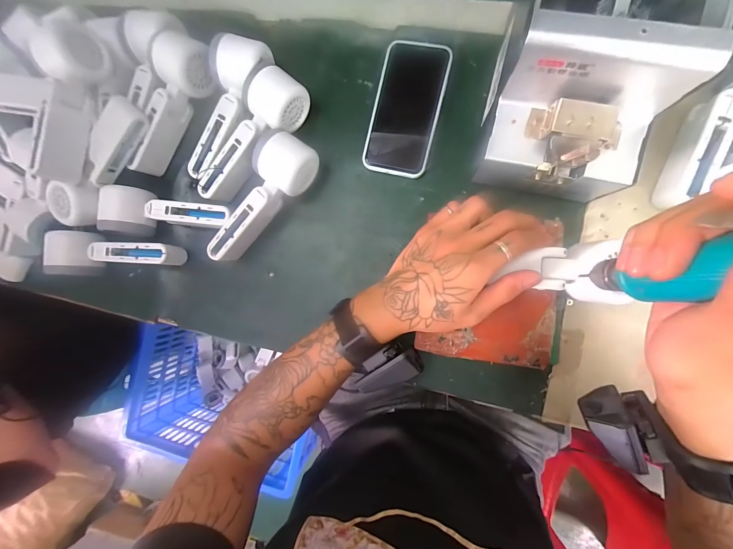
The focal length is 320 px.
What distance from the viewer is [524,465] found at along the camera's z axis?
17.41 inches

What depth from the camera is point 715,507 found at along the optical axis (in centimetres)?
19.7

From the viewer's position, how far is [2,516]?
927mm

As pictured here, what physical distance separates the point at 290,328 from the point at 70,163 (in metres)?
0.29

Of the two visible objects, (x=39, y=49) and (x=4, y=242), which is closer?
(x=39, y=49)

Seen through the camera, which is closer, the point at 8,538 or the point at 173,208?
the point at 173,208

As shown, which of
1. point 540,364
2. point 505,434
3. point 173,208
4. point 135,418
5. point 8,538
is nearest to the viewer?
point 540,364

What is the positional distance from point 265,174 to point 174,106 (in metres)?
0.14

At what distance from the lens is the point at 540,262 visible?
0.29 metres

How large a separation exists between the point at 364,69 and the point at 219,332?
1.225 feet

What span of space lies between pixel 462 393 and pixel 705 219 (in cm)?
27.1

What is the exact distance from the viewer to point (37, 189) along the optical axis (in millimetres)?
365

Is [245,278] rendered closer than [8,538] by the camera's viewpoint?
Yes

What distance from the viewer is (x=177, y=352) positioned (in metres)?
0.85

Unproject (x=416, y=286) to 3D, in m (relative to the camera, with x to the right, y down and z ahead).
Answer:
(0.045, 0.011, 0.285)

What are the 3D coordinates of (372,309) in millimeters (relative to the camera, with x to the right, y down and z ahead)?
(6, 34, 304)

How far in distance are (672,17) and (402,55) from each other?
23.1 centimetres

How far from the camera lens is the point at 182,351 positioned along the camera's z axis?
0.86m

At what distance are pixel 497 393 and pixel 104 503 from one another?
143.5cm

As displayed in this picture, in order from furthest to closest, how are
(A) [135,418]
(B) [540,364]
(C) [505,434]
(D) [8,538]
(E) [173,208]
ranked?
(D) [8,538] > (A) [135,418] > (C) [505,434] > (E) [173,208] > (B) [540,364]

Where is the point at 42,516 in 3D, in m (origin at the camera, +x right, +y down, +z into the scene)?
(-1.027, 0.768, 1.000)

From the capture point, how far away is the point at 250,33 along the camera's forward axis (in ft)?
1.25

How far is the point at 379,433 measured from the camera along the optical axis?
0.42 meters
